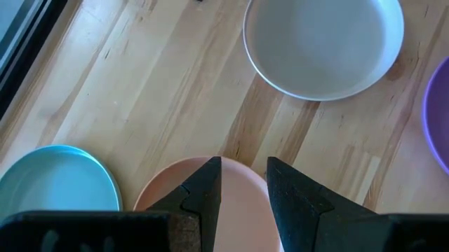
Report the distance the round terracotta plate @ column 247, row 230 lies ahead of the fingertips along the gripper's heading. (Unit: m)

about 0.115 meters

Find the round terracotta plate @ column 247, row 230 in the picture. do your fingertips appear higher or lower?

higher

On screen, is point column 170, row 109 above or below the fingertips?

above

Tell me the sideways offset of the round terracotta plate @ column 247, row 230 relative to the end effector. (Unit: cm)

right by 1.5 centimeters

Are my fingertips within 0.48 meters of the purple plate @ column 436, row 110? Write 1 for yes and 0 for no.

1

